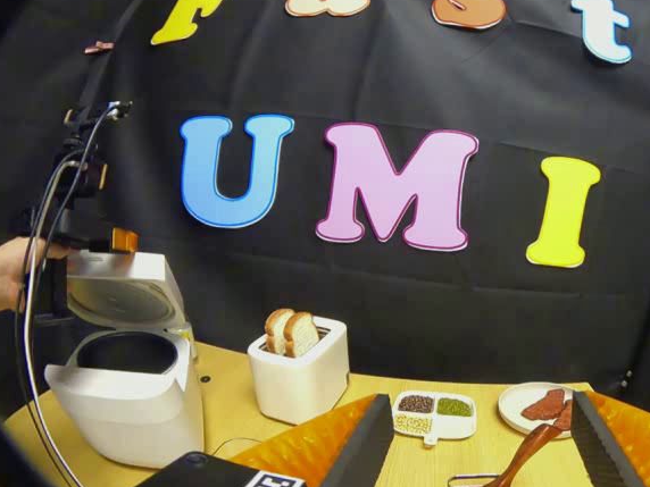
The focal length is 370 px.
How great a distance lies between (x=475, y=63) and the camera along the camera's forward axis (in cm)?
75.0

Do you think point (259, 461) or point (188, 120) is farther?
point (188, 120)

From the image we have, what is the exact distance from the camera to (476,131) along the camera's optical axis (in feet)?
2.510

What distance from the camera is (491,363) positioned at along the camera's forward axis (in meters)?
0.815

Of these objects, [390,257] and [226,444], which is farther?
[390,257]

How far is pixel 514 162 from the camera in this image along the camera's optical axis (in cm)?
74.7

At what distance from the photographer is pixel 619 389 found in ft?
2.354

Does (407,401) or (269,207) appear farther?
(269,207)

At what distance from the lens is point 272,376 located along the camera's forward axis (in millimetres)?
593

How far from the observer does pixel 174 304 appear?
66.7 centimetres

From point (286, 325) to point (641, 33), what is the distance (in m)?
1.258

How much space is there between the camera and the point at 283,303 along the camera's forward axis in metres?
0.955

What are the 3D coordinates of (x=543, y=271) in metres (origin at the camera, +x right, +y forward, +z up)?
(0.516, 0.753, -0.083)

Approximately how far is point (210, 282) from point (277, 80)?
2.044 feet

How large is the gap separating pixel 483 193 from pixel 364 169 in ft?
0.956

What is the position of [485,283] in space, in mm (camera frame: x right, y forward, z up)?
(376, 797, -111)

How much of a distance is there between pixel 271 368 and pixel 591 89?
102.2 centimetres
